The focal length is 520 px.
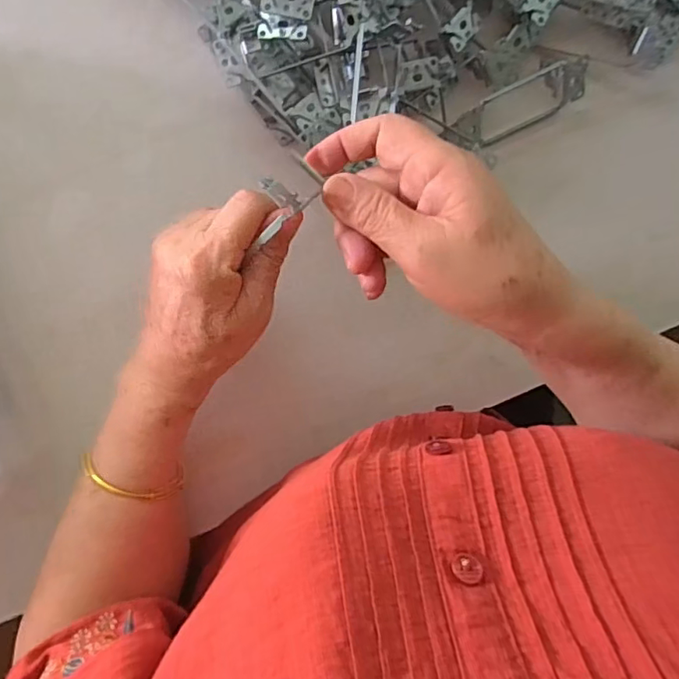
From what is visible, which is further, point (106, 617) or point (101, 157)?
point (101, 157)

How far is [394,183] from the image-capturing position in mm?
286

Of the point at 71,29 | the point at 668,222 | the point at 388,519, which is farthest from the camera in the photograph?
the point at 668,222

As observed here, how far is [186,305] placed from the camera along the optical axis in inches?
11.00

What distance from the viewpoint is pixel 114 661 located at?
0.825 ft

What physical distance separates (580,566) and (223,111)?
0.352 meters

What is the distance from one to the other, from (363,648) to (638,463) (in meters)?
0.149

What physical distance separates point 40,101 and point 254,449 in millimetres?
306

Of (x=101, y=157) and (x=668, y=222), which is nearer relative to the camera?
(x=101, y=157)

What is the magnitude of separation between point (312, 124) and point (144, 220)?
139 millimetres

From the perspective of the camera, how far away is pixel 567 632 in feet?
0.698

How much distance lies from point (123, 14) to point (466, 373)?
377mm

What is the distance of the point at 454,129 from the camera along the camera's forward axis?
0.403m

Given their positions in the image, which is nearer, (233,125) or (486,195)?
(486,195)

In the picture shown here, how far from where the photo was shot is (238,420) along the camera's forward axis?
1.301 feet

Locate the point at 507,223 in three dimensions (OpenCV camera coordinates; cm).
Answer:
(7.6, -5.6, 26.5)

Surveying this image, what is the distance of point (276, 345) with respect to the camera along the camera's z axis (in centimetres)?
40.1

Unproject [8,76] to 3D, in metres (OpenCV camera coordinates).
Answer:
(-0.244, -0.193, 0.345)

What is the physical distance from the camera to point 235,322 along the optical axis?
0.954 ft

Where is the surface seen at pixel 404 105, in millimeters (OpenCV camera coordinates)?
(43, -171, 391)

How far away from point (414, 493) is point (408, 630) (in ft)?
0.190

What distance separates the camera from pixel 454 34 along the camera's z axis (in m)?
0.378

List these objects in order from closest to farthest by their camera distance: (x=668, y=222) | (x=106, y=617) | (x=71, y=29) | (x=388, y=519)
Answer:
(x=388, y=519) → (x=106, y=617) → (x=71, y=29) → (x=668, y=222)
